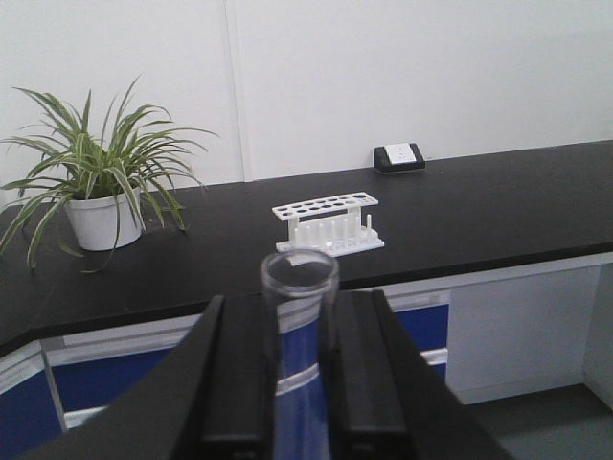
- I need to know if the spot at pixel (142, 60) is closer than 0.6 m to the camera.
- no
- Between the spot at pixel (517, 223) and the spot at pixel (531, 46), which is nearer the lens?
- the spot at pixel (517, 223)
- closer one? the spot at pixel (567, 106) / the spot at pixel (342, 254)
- the spot at pixel (342, 254)
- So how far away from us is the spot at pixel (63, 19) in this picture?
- around 1.28 m
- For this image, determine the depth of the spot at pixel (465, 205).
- around 1.20 m
